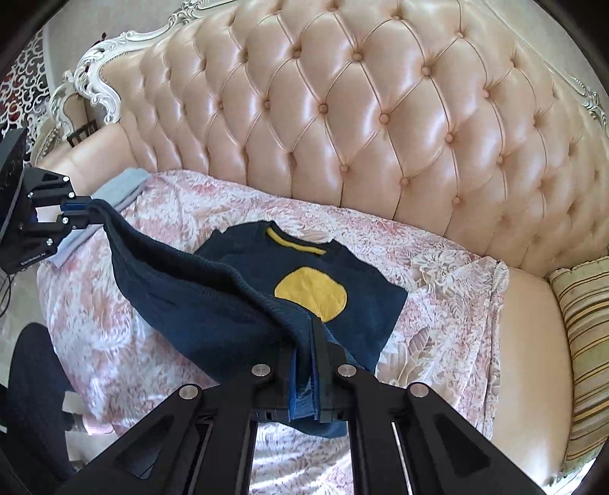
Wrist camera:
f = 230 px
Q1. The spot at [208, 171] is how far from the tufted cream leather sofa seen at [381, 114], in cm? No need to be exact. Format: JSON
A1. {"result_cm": 51}

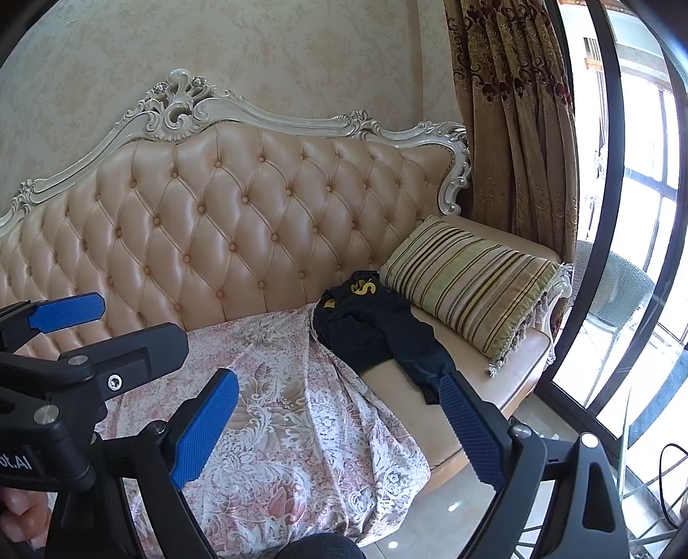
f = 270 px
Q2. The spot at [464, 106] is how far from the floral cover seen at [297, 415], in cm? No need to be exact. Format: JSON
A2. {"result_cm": 115}

